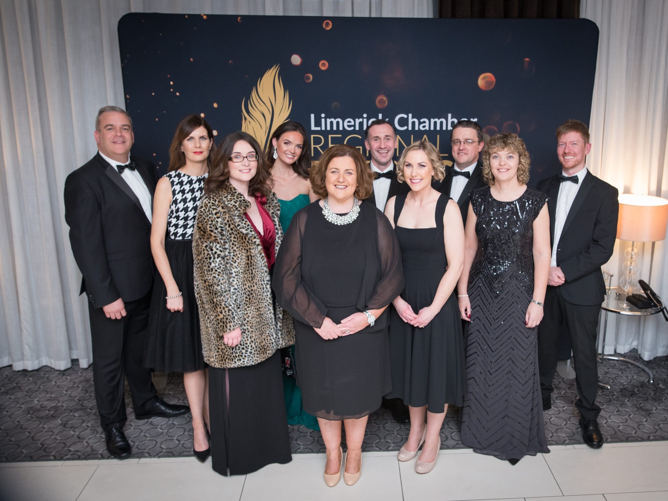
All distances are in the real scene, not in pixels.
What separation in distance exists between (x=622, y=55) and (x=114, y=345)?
4.19m

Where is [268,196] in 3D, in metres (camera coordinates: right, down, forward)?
(-0.35, -0.28, 2.66)

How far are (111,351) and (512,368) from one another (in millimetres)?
2307

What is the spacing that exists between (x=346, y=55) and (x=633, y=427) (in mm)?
3153

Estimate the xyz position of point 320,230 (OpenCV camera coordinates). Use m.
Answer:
(-0.07, -0.10, 2.41)

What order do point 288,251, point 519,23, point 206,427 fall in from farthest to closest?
point 519,23 > point 206,427 > point 288,251

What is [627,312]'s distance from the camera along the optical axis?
3.54 m

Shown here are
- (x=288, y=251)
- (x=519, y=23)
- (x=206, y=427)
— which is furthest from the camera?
(x=519, y=23)

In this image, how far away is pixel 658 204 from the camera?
3563 mm

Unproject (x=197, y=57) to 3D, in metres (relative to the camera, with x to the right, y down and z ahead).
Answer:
(-0.98, -1.38, 3.62)

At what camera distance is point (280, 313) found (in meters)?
2.68

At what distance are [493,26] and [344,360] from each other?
8.86 feet

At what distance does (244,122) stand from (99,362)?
191 cm

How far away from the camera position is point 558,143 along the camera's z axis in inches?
120

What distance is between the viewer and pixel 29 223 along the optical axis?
3.97m

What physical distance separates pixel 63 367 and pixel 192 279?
7.02ft

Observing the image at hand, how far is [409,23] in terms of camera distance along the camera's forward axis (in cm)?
362

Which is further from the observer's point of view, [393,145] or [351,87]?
[351,87]

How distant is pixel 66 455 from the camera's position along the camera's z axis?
2.99 meters

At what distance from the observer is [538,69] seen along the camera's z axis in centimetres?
368

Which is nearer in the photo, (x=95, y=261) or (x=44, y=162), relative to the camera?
(x=95, y=261)

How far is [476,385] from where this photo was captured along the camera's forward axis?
282cm
